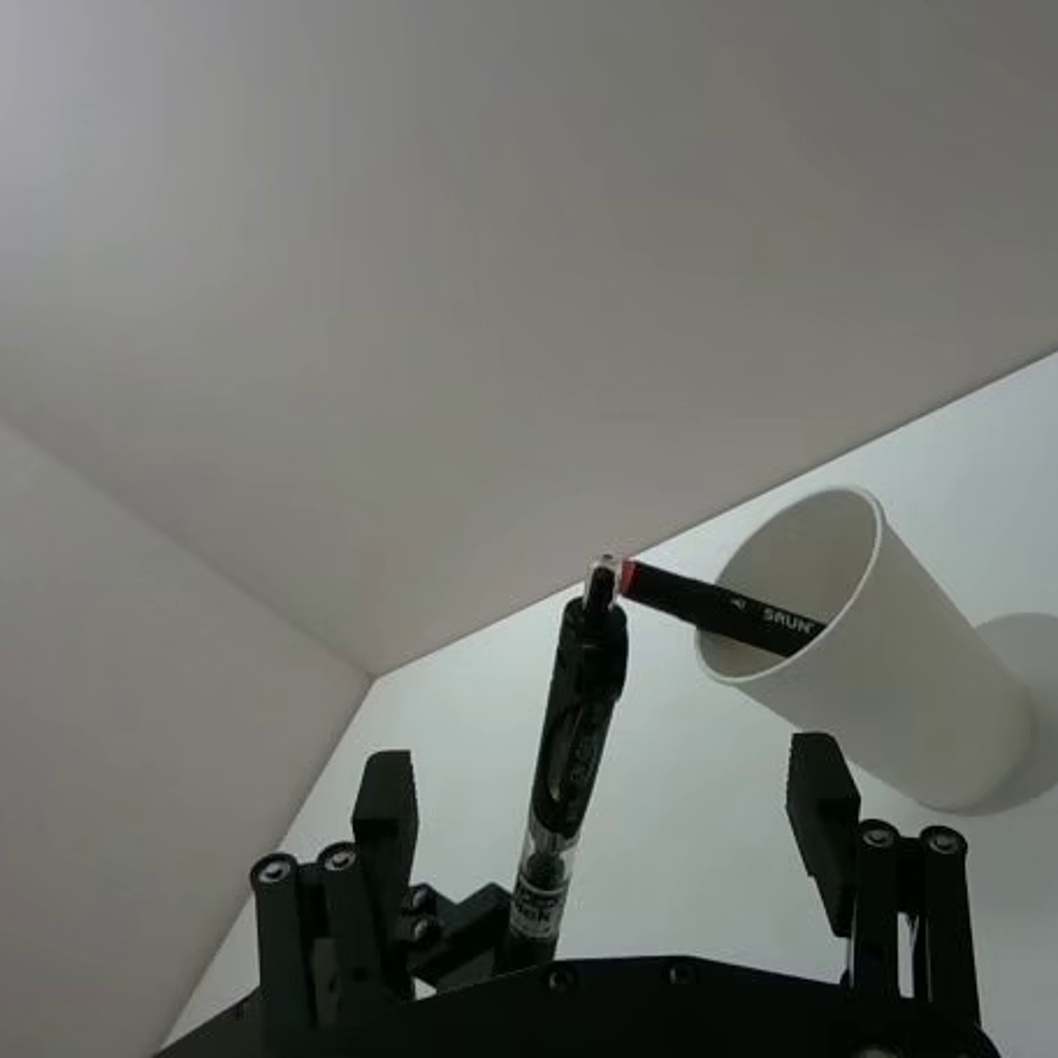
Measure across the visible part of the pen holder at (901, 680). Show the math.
True size ≈ 13.0 cm
Edges: (735, 552), (1032, 731)
Size in the image = √((1032 − 735)² + (731 − 552)²) = 347 px
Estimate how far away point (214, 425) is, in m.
0.799
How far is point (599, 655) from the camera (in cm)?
16.3
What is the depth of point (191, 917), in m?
0.860
